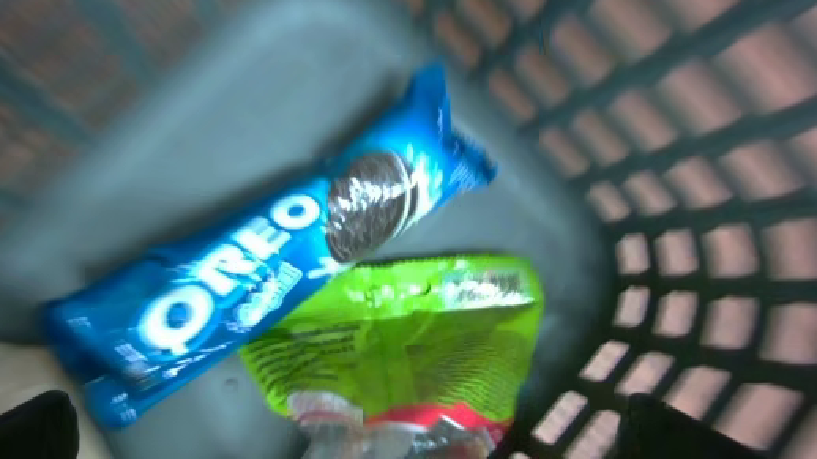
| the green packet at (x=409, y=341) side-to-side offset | Right: 3.1cm. |
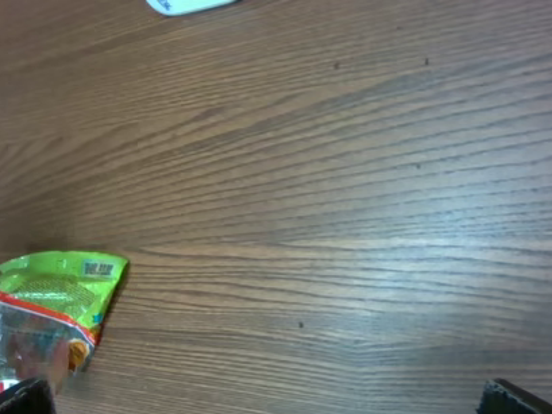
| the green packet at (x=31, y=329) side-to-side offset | Left: 20.2cm. |
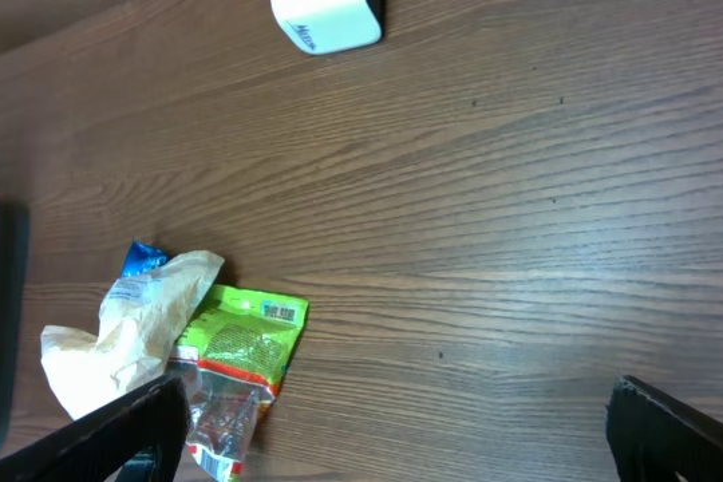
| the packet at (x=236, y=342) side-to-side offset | Left: 14.5cm. |
